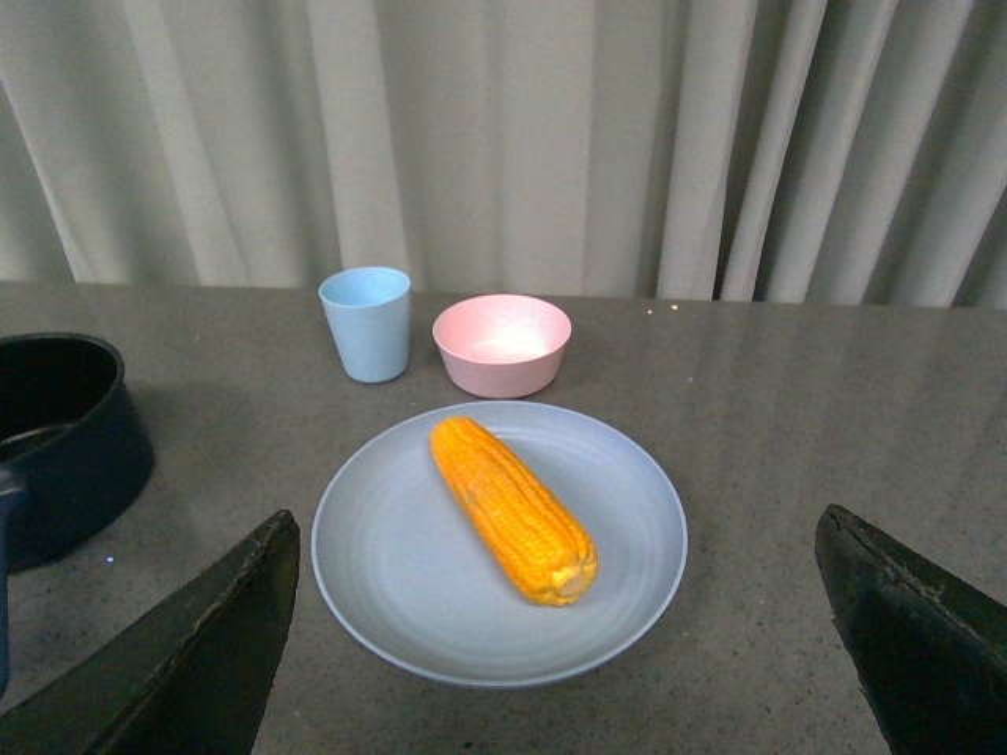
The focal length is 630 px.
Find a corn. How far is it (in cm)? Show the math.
Location: (512, 508)
Opposite edges: (479, 534), (543, 485)
Size in pixels = sqrt((543 - 479)^2 + (534 - 485)^2) = 81 px
Real size: about 4.7 cm
Depth = focal length * real size / size in pixels = 630 * 4.7 / 81 = 36.6 cm
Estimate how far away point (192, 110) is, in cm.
61.2
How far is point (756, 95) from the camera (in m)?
0.58
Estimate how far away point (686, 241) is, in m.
0.66
